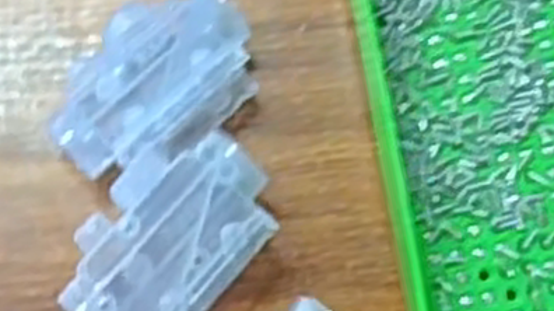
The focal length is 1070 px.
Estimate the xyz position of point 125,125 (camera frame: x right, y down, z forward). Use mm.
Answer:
(-47, -9, 328)

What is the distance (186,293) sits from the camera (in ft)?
1.044

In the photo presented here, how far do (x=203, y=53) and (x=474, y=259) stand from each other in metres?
0.106

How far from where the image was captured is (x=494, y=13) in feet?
1.157

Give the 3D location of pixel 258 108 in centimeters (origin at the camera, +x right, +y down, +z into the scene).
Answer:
(-0.6, -1.6, 36.2)

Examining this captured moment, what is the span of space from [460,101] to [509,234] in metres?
0.045

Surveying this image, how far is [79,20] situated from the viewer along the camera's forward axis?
36.7cm

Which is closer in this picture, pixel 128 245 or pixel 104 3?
pixel 128 245

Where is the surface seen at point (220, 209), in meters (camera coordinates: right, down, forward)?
(-0.017, 0.016, 0.325)

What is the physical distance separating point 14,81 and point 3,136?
0.020 m

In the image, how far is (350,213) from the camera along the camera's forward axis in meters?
0.351

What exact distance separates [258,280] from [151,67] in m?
0.077

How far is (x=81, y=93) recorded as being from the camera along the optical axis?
13.23 inches

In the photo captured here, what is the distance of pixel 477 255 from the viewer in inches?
13.23

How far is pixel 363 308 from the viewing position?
1.135 feet

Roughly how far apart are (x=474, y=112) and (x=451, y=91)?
10 mm

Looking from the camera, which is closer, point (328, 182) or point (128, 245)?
point (128, 245)

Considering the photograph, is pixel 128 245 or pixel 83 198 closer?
pixel 128 245

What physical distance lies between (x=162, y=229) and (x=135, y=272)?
1.5 cm

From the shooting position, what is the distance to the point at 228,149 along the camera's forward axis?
1.077 ft

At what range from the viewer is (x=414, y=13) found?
0.353 metres
